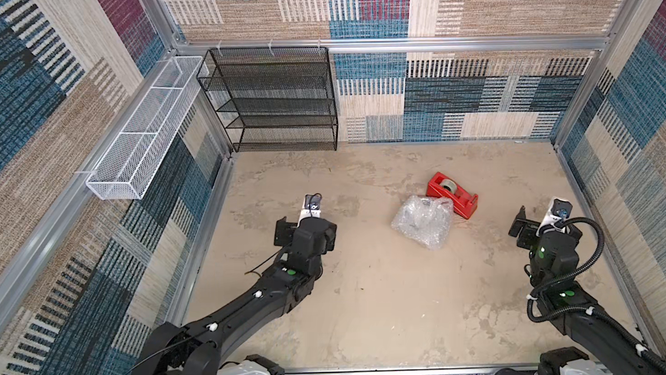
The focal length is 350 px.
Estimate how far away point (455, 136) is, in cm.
126.8
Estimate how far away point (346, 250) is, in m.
0.97
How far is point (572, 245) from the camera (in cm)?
63.2
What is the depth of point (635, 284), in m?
0.92
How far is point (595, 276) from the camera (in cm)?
91.8
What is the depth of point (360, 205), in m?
1.07
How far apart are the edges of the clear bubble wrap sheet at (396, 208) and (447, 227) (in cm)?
15.2
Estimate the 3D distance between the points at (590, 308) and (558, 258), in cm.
9.1
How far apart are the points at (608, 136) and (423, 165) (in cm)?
55.0
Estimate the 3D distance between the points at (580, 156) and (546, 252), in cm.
65.6
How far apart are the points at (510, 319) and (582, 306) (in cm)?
28.7
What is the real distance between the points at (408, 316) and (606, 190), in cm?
69.2
